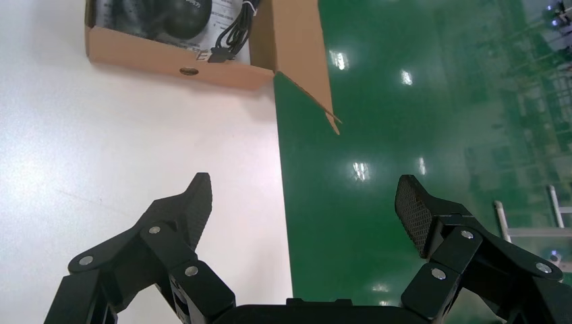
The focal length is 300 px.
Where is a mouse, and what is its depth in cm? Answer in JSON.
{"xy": [181, 21], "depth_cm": 29.4}
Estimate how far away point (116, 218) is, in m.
0.261
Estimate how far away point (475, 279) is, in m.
0.101
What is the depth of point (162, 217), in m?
0.108
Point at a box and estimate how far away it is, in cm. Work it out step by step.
Location: (287, 36)
Endpoints: (124, 66), (327, 66)
Apparent size = 327 - 124 = 203 px
Actual size ~ 24.7 cm
Distance from the camera = focal length * actual size / apparent size = 300 * 24.7 / 203 = 36.5 cm
